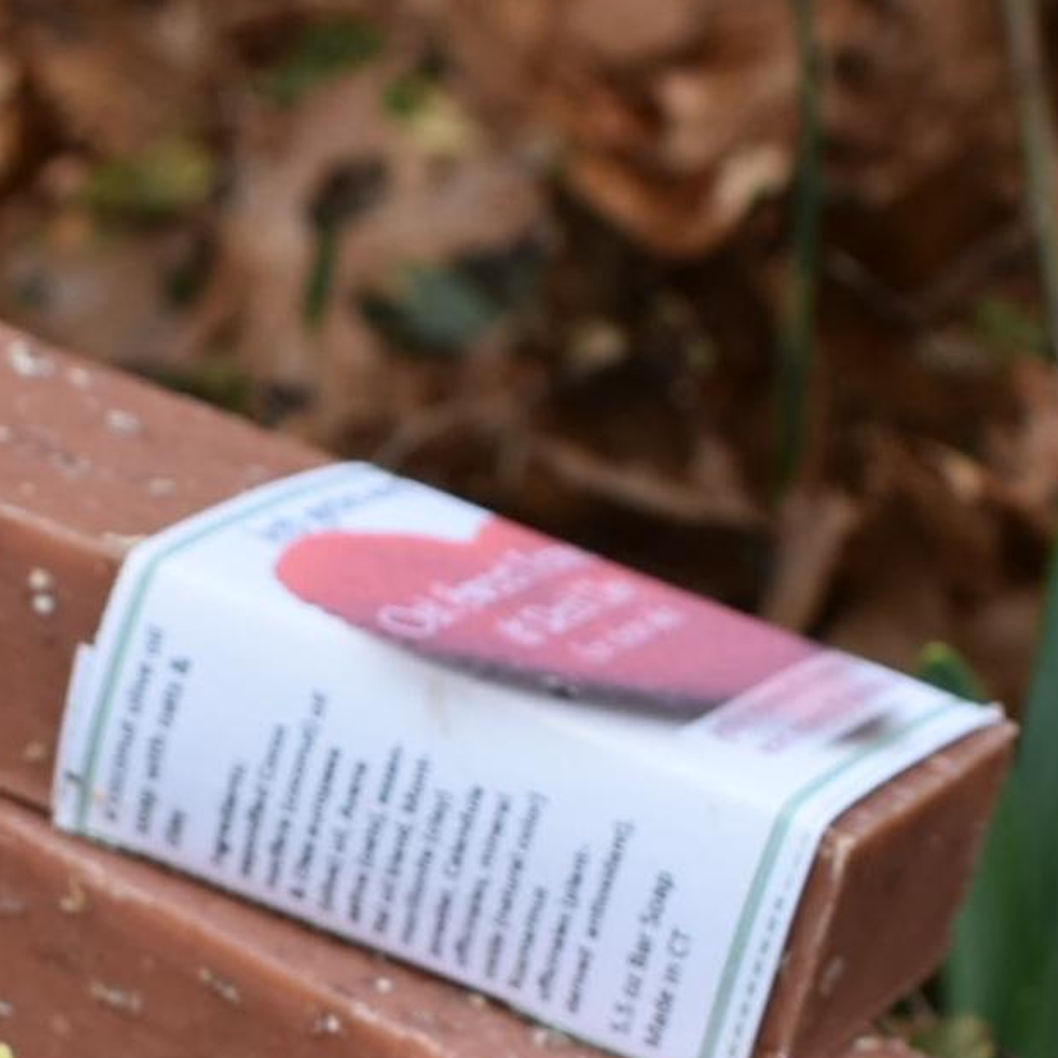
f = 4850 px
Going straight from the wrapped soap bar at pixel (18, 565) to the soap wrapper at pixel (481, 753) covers 3.5 centimeters.
